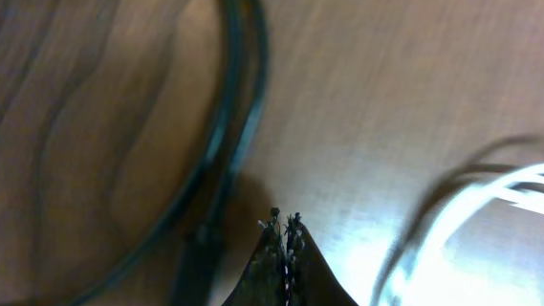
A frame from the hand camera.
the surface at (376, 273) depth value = 11 cm
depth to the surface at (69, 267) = 10 cm
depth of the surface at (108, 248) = 10 cm
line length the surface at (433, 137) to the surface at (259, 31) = 7 cm
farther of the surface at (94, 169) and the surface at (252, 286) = The surface at (94, 169)
